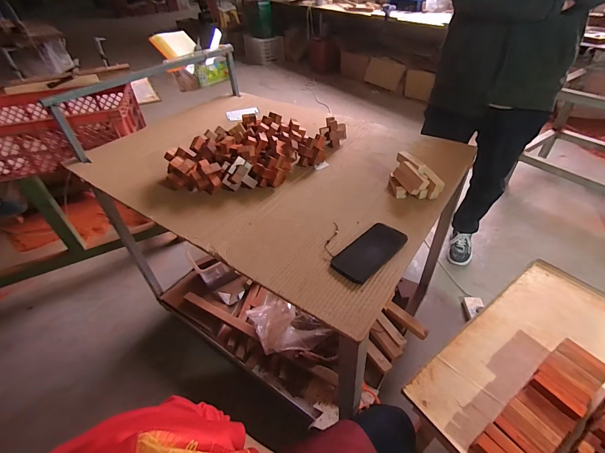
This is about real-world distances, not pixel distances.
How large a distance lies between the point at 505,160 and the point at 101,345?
1.882 m

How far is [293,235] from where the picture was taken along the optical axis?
2.146 ft

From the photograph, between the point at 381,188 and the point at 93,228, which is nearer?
the point at 381,188

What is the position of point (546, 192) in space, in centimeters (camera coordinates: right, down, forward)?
(147.9, -20.6, 186.9)

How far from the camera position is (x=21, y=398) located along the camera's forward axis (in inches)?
47.94

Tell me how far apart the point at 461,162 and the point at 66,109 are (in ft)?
4.590

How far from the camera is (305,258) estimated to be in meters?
0.608

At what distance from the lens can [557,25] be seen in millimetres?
836

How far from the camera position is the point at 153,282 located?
4.147ft

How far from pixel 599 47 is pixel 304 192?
5.023ft

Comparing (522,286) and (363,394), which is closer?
(522,286)

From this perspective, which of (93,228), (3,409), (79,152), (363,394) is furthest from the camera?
(93,228)

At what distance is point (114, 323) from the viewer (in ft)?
4.793

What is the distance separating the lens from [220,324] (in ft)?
4.009

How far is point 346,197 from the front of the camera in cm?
76.3

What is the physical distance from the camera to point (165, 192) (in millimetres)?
826

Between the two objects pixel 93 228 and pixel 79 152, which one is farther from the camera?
pixel 93 228

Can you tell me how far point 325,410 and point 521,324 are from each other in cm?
60.7

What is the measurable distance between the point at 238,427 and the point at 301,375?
2.629ft

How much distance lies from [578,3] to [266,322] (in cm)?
131.9

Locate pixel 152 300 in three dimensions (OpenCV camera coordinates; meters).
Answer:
(-0.725, 0.357, 1.489)

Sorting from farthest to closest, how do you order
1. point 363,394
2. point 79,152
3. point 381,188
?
point 363,394 > point 79,152 > point 381,188

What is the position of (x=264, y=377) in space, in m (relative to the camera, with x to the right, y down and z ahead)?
(-0.134, 0.536, 1.088)
